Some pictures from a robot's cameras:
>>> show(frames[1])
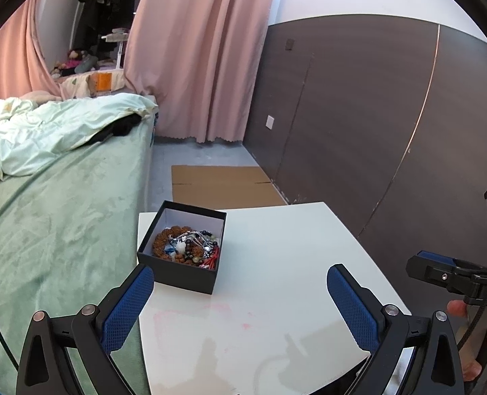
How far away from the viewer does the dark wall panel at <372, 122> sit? 66.6 cm
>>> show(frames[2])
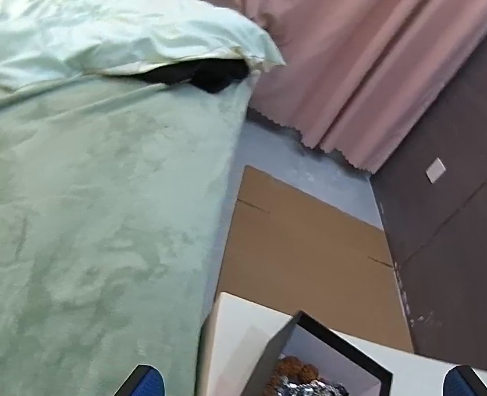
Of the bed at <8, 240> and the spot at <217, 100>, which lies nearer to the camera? The bed at <8, 240>
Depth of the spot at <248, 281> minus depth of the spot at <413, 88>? -46.6 cm
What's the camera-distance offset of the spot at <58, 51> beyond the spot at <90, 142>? 6.4 cm
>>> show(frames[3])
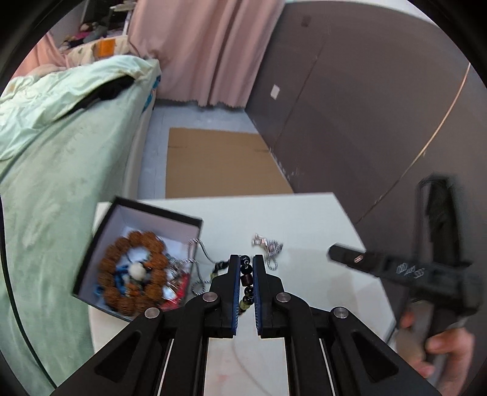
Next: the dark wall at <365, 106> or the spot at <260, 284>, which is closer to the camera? The spot at <260, 284>
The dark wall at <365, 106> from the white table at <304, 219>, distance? 61.2 cm
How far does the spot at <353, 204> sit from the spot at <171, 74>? 144.6 cm
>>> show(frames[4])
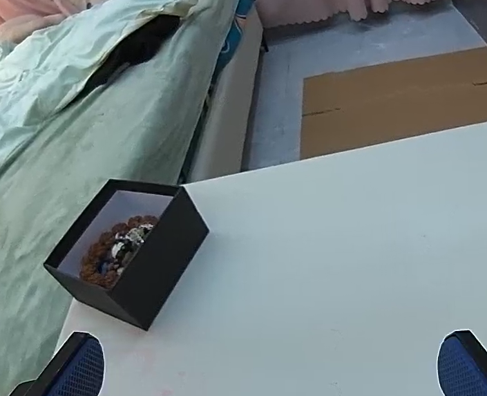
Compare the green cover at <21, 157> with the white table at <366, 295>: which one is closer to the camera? The white table
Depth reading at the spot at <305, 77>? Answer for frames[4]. 143.8 cm
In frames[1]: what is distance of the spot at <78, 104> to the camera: 74.3 cm
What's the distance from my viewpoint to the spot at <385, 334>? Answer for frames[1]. 4.9 cm
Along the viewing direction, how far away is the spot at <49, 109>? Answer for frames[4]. 78.8 cm
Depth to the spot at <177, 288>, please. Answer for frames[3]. 16.2 cm
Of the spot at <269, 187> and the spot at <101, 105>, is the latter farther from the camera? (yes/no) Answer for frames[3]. No
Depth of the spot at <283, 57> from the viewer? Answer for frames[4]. 161.5 cm
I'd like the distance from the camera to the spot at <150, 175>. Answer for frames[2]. 41.4 cm
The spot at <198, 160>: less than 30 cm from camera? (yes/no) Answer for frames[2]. No
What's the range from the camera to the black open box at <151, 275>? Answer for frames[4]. 33.5 cm
